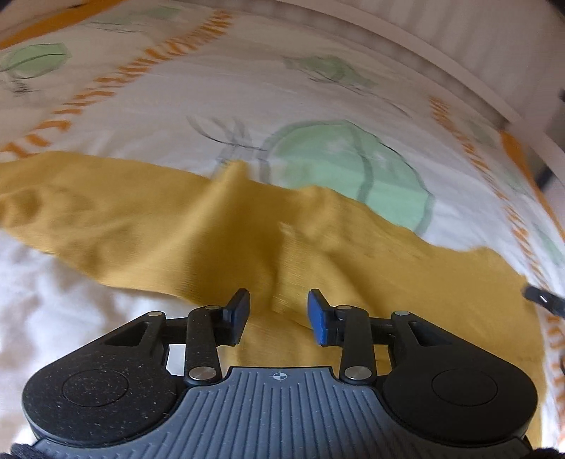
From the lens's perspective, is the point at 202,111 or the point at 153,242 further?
the point at 202,111

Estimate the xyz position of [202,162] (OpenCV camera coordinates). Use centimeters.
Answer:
(-7.6, -7.2, 24.2)

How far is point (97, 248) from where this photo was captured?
15.0cm

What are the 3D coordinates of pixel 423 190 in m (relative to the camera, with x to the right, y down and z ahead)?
(0.198, -0.064, 0.322)

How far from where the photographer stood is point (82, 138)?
21.4 cm

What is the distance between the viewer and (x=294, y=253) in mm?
201

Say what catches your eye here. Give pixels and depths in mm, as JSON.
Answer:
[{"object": "bedspread", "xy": [247, 81], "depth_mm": 407}]

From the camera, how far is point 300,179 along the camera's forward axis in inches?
10.63

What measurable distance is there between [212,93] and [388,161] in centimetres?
28.1

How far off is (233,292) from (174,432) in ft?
0.397

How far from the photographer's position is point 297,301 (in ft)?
0.585

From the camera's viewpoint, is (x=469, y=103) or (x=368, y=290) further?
(x=469, y=103)

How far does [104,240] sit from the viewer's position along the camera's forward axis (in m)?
0.155

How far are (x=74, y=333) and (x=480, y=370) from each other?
0.630 ft

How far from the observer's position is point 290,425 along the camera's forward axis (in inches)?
1.75

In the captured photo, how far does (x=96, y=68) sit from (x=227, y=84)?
27.5 cm

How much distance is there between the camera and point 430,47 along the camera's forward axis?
0.660 metres

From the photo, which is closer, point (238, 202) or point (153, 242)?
point (153, 242)
